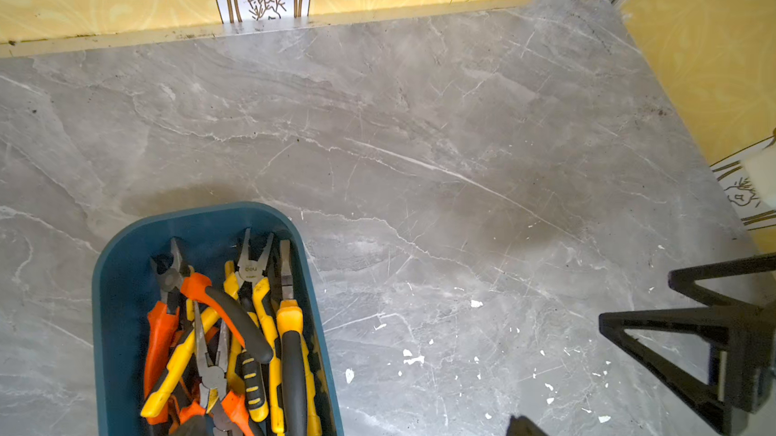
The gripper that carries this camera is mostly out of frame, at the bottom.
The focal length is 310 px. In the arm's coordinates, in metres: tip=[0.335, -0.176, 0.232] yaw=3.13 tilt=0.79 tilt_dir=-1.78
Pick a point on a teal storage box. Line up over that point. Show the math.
Teal storage box: at (210, 228)
Where the gripper would land: (313, 385)
Gap right in the image ≈ -0.102 m
Gap up in the image ≈ 0.133 m
Image right, in the arm's axes = (cos(yaw), sin(yaw)) = (cos(3.13), sin(3.13)) = (-1.000, 0.012)
Image up, in the arm's axes = (-sin(yaw), cos(yaw)) = (-0.012, -1.000)
Move = gap right × image right + gap up × image up = -0.102 × (-1.000, 0.012) + 0.133 × (-0.012, -1.000) = (0.100, -0.134) m
Goal = tip + move = (0.335, -0.176) + (0.100, -0.134) = (0.435, -0.310) m
Length of the move = √(0.100² + (-0.134)²) = 0.167 m
Lined up already (within 0.02 m)? 0.167 ≥ 0.02, so no
